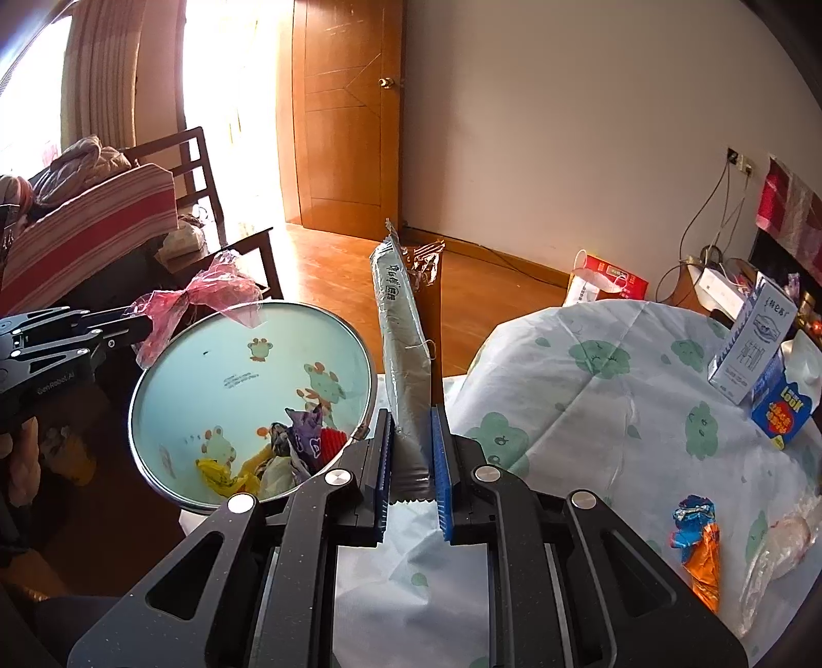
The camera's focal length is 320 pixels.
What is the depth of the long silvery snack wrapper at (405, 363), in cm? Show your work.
Physical size ≈ 1.7 cm
Opposite edges: (384, 365), (430, 361)
Apparent size = √((430 − 384)² + (365 − 361)²) = 46 px
Depth = focal length × physical size / apparent size = 320 × 1.7 / 46 = 11.8 cm
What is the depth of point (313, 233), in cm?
204.0
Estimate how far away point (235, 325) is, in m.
0.30
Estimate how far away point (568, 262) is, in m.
1.50
